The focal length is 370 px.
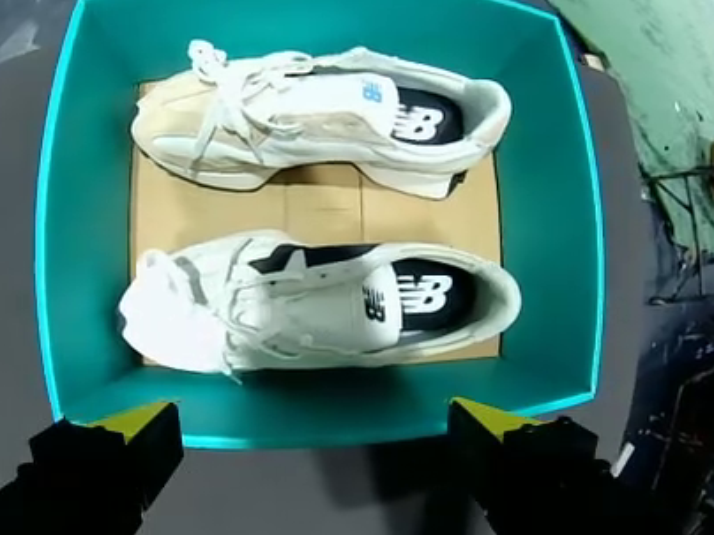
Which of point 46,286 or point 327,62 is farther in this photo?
point 327,62

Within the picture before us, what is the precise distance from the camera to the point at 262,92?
224 mm

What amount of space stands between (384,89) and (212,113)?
119mm

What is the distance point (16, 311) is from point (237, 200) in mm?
268

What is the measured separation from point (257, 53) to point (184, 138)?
0.359 ft

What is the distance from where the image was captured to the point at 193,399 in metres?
0.23

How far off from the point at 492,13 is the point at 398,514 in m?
0.48

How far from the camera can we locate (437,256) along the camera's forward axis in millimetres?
250

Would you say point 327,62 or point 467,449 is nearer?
point 467,449

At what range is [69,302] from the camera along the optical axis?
0.18m

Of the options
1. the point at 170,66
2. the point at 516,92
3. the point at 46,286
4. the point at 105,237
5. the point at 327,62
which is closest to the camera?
the point at 46,286

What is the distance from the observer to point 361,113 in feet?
0.68

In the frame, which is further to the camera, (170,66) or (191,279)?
(170,66)

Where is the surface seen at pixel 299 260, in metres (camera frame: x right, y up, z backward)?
(-0.038, 0.005, -0.246)

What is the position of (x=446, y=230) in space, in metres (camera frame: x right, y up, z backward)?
(0.084, 0.035, -0.346)

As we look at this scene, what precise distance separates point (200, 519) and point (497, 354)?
0.35 metres

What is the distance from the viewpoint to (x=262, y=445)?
0.594 ft

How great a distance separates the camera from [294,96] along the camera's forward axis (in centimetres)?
22.7

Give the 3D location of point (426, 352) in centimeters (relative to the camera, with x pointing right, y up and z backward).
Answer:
(4.8, -5.7, -24.7)

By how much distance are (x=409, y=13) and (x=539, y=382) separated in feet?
0.99

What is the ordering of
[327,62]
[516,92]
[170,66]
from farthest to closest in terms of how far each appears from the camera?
[516,92] > [170,66] > [327,62]

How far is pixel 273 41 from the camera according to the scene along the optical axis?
26.4 centimetres

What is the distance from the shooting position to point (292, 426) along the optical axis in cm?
20.0
